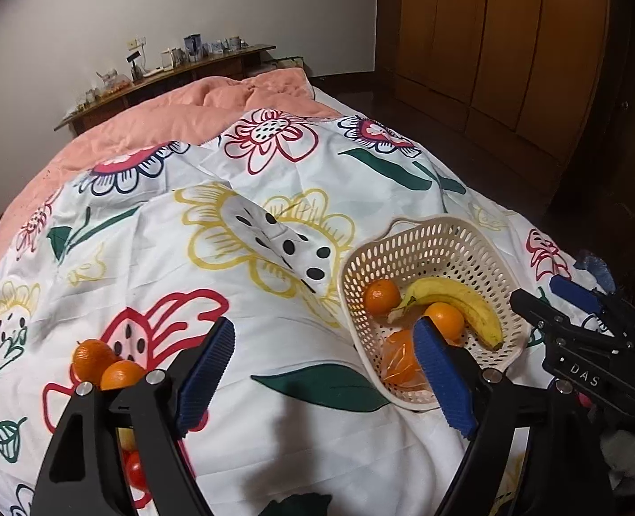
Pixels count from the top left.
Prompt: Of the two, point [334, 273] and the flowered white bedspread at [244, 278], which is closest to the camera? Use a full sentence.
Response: Of point [334, 273] and the flowered white bedspread at [244, 278], the shallower in depth is the flowered white bedspread at [244, 278].

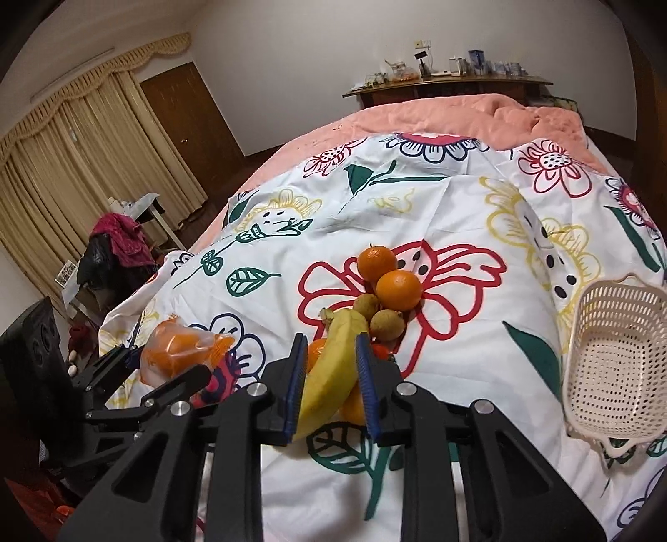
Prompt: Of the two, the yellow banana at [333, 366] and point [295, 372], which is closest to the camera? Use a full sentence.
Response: Of the yellow banana at [333, 366] and point [295, 372], the shallower in depth is point [295, 372].

